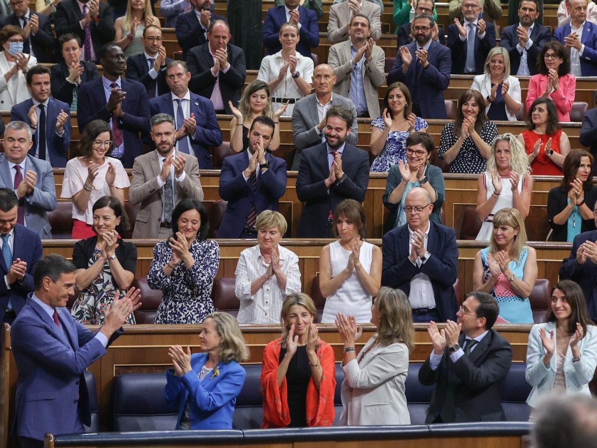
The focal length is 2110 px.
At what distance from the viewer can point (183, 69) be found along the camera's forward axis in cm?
1225

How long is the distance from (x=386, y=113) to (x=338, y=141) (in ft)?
3.25

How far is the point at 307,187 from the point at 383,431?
12.2 ft

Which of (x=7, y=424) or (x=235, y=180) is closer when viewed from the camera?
(x=7, y=424)

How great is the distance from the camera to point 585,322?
8.24 meters

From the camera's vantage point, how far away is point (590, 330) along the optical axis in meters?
8.29

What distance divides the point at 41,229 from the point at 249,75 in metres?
4.79

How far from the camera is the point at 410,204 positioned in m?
9.64

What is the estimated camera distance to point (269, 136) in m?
10.8

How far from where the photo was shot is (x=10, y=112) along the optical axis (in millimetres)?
12256

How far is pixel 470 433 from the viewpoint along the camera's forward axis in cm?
730

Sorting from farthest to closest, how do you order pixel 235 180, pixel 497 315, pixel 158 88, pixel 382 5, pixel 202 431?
pixel 382 5 → pixel 158 88 → pixel 235 180 → pixel 497 315 → pixel 202 431

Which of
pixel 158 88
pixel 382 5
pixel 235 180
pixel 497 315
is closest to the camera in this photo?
pixel 497 315

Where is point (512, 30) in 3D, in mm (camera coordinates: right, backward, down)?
(1587, -15621, -1436)

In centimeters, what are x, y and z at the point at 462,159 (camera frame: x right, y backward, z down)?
(96, -1227, -38)

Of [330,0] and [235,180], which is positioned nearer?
[235,180]

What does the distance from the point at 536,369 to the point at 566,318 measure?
0.28 meters

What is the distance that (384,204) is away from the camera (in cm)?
1091

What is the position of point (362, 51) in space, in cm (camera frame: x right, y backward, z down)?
(41, -1344, -110)

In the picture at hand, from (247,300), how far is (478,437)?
2.21 meters

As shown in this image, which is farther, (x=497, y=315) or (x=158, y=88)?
(x=158, y=88)

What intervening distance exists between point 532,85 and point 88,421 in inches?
269

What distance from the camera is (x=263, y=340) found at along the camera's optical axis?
8.74 metres
